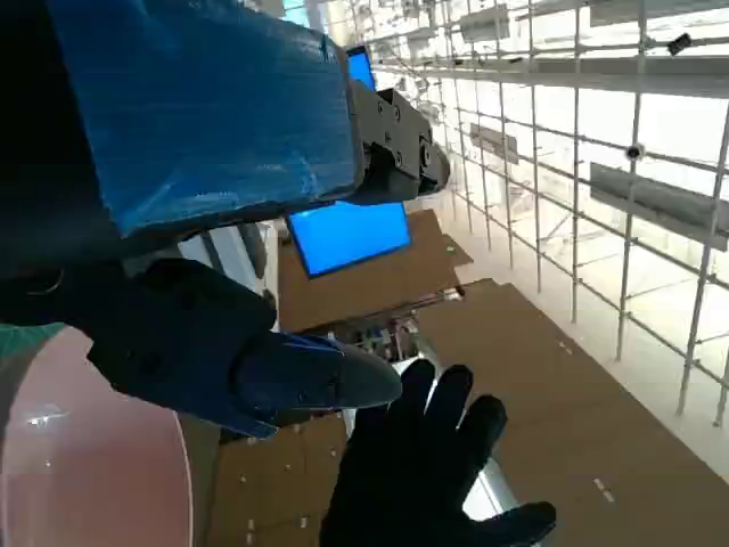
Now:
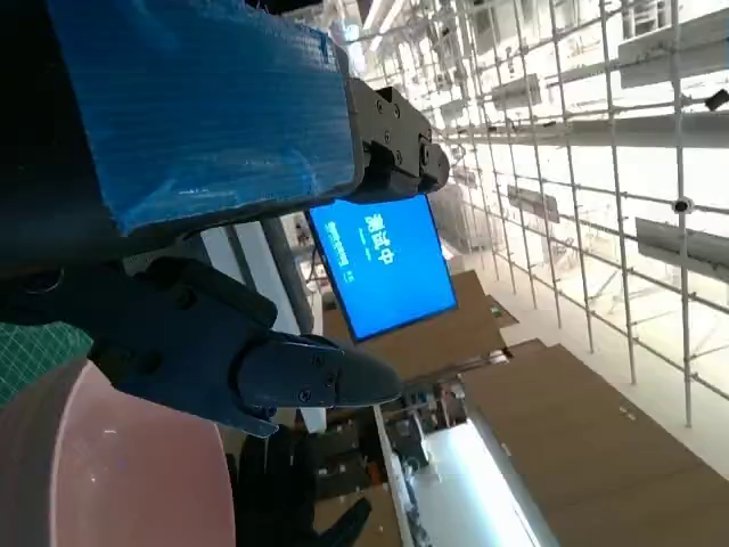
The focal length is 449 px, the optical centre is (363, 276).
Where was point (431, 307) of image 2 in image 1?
[386, 245]
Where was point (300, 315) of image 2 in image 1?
[252, 250]
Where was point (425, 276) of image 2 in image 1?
[381, 213]
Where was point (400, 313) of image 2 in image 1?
[355, 251]
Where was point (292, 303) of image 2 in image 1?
[244, 238]
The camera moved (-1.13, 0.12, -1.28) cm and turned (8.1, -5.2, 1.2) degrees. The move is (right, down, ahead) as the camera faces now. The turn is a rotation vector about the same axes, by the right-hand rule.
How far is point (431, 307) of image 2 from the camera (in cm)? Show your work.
Same point in image 1: (386, 245)
Lens distortion: small
Without the rotation = (386, 245) rotated by (-8.1, 5.2, -1.2) degrees = (427, 308)
Disparity in x = 427 − 431 = -4 px, too small to triangulate
Depth by eye ≈ 137.9 cm
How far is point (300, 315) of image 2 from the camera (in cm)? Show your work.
Same point in image 1: (252, 250)
Lens distortion: small
Without the rotation = (252, 250) rotated by (-8.1, 5.2, -1.2) degrees = (294, 315)
Disparity in x = 294 − 300 = -6 px, too small to triangulate
Depth by eye ≈ 126.0 cm
